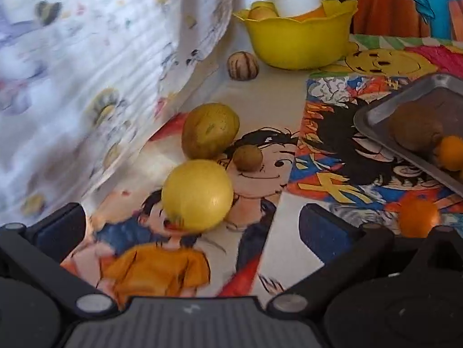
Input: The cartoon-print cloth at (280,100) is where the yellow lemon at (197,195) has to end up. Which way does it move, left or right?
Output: Right
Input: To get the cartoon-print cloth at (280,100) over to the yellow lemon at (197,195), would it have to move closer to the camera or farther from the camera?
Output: Closer
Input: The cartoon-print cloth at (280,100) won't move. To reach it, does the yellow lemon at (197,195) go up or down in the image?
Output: Up
